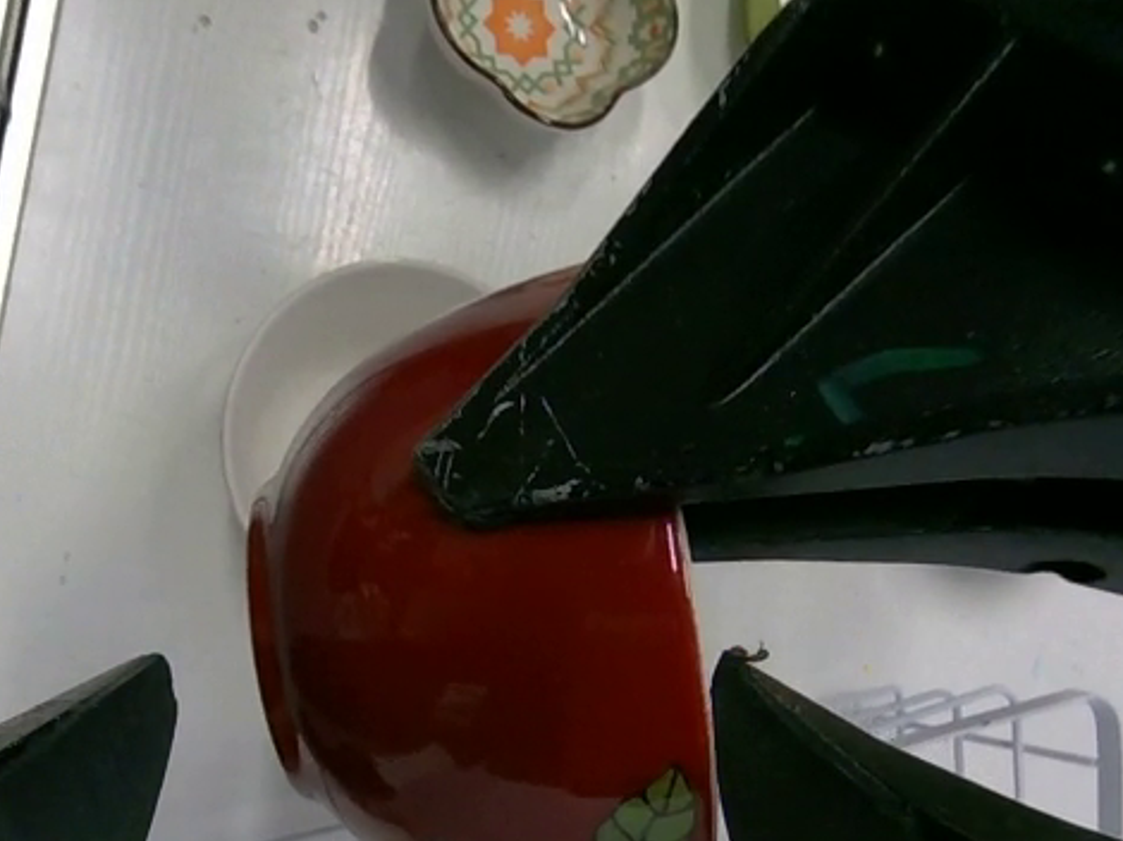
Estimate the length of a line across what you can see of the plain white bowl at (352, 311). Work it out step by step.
True span ≈ 8.6 cm
Opposite edges: (223, 452), (418, 263)
Span in pixels = sqrt((418 - 223)^2 + (452 - 263)^2) = 272 px
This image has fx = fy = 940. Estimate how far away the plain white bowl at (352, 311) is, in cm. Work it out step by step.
Distance = focal length * true span / span in pixels = 940 * 8.6 / 272 = 29.7 cm
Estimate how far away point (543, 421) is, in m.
0.116
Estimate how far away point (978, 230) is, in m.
0.105
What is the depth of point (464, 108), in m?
0.365
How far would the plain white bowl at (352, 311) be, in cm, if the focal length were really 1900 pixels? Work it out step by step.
Distance = focal length * true span / span in pixels = 1900 * 8.6 / 272 = 60.1 cm
